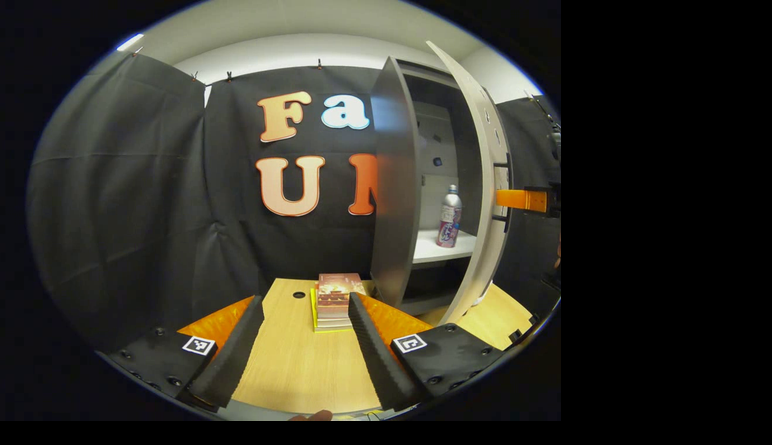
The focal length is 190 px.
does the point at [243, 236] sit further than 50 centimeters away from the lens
yes
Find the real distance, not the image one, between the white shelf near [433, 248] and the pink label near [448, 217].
11.0 centimeters
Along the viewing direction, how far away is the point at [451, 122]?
46.7 centimeters
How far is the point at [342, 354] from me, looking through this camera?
38.6 centimeters
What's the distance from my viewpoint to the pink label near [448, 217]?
37.3 centimeters
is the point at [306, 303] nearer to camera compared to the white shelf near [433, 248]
no
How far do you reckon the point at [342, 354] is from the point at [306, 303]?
33.8 centimeters
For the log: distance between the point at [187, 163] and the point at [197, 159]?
7.3 centimeters
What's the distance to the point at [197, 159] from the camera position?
83.9 centimeters
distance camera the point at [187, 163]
77.9 centimeters
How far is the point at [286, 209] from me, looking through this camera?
91.5 centimeters
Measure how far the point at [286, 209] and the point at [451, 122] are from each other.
93.5 centimeters
